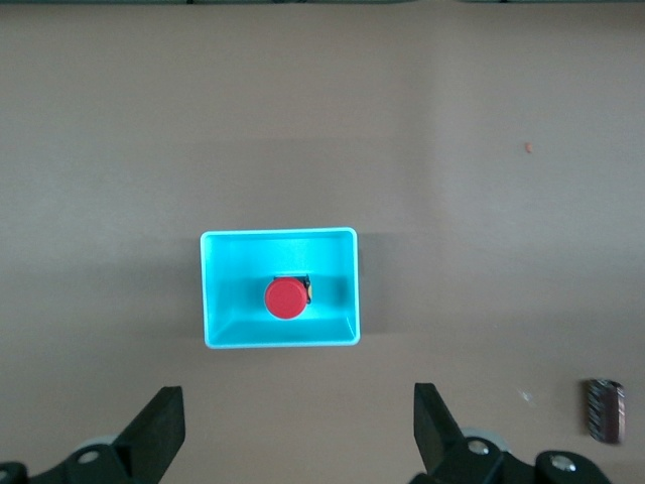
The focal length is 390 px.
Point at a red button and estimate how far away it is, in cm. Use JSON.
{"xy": [285, 296], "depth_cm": 35.0}
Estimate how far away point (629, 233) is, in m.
0.427
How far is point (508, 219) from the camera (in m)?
0.427
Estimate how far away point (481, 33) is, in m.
0.420
